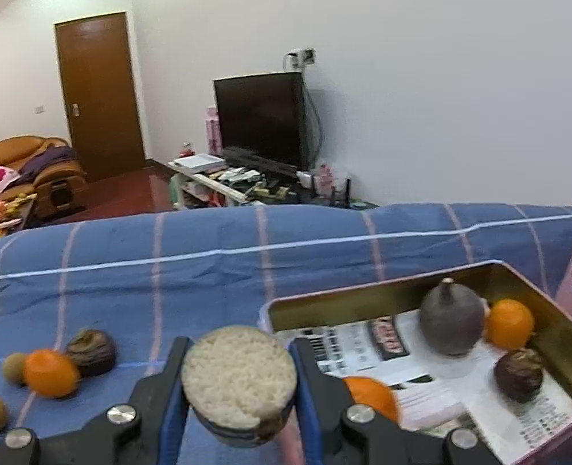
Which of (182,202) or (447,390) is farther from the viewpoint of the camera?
(182,202)

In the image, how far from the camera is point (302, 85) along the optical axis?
4.681 feet

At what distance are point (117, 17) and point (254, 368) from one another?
15.332 feet

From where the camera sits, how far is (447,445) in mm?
64

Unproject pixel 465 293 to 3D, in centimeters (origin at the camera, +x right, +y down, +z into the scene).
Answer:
(12.1, 3.8, 21.0)

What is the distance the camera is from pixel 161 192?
330.5 centimetres

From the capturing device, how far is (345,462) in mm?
65

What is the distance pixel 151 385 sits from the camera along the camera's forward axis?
0.084 metres

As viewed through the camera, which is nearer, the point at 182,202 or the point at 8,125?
the point at 182,202

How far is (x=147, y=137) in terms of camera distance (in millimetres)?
4072

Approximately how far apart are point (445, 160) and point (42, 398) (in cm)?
124.3

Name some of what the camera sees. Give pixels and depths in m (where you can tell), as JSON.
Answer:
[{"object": "rectangular metal tin", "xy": [528, 432]}, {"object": "blue checked tablecloth", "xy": [136, 281], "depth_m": 0.263}]

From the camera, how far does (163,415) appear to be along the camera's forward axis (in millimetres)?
73

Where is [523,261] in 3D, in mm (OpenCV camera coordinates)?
(229, 22, 279)

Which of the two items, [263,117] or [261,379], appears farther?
[263,117]

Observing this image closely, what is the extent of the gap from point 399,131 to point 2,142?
377.3 centimetres

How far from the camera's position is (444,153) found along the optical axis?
111.6 centimetres

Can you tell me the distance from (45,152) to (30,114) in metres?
0.787
